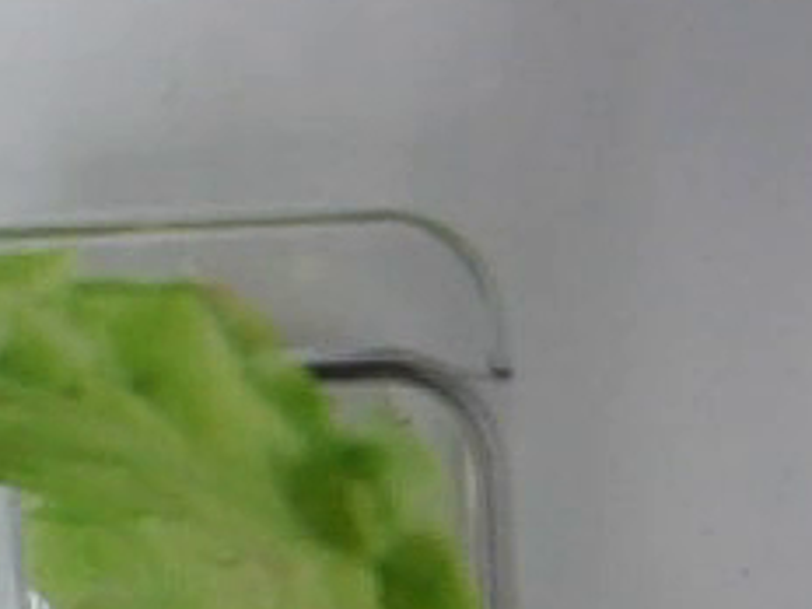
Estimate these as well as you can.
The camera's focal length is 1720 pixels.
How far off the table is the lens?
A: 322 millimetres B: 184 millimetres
B
